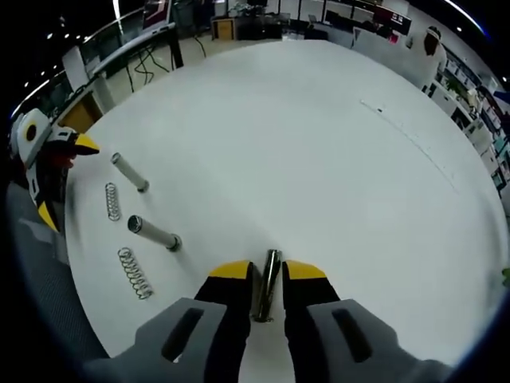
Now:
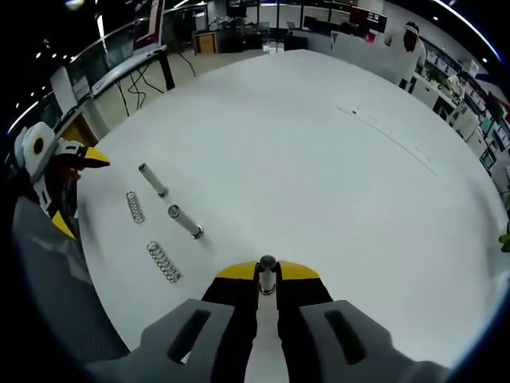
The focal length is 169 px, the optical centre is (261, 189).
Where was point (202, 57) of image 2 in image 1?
[219, 42]
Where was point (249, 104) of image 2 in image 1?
[258, 87]
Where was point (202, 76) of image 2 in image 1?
[213, 57]
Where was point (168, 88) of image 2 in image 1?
[175, 67]
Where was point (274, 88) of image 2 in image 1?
[290, 74]
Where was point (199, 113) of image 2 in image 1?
[200, 95]
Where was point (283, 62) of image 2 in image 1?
[303, 51]
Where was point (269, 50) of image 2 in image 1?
[288, 41]
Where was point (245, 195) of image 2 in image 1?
[237, 203]
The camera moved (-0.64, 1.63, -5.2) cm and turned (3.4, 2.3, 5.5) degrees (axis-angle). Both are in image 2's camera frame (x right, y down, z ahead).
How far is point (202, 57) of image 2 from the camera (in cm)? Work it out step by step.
Same point in image 1: (219, 42)
Lens distortion: too large to triangulate
Estimated depth ≈ 340.2 cm
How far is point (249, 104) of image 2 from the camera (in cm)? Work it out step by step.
Same point in image 1: (258, 87)
Lens distortion: too large to triangulate
Estimated depth ≈ 32.8 cm
